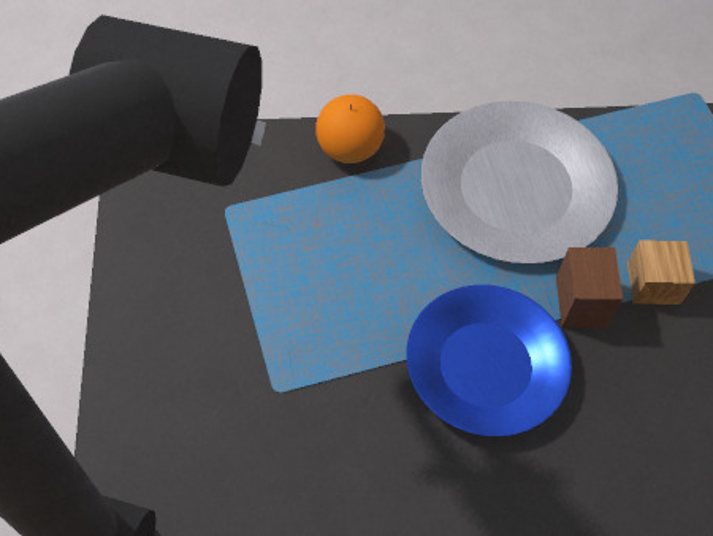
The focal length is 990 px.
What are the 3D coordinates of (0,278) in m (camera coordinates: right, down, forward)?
(-0.685, 0.020, 1.875)

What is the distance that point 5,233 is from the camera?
1.492 feet

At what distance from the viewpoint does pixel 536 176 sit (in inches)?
48.15

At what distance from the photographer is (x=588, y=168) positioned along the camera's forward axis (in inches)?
48.06

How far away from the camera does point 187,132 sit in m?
0.538

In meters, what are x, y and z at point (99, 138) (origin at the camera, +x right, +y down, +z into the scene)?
(-0.129, -0.065, 0.489)

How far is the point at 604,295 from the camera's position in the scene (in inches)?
42.22

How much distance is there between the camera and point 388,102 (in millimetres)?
2092

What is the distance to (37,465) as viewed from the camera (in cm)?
61.4

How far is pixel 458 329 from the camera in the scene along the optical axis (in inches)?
44.24

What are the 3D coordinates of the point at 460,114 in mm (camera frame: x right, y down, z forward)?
(129, -191, 1246)

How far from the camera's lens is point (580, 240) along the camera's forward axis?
3.827 ft
